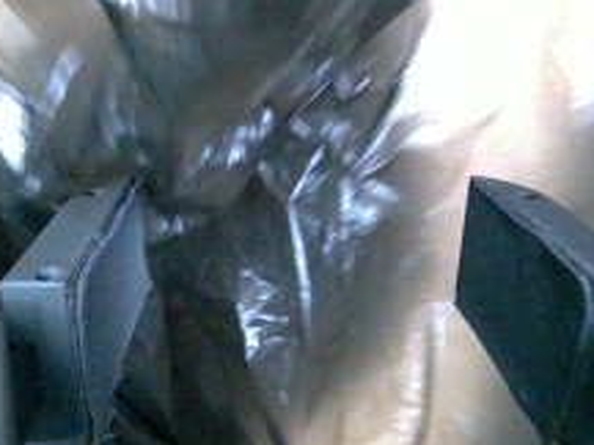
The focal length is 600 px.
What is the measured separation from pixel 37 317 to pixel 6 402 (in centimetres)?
1.6

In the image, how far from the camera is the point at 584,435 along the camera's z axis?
8.2cm

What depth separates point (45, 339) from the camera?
0.240 ft

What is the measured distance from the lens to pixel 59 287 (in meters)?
0.071

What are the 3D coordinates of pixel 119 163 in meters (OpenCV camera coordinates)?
(-0.038, -0.013, 0.125)

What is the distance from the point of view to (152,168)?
0.125 m

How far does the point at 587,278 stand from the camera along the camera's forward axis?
0.078 meters

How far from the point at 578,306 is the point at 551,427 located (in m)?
0.018

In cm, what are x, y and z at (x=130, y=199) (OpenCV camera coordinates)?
(-2.8, -0.4, 10.0)

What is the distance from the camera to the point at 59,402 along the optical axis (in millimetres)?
76

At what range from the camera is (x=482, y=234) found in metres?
0.107

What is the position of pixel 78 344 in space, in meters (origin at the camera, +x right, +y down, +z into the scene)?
(-0.028, 0.016, 0.075)

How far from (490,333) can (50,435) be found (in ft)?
0.230

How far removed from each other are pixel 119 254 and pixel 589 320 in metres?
0.065

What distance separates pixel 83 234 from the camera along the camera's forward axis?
83mm

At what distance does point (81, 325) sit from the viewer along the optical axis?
75 mm
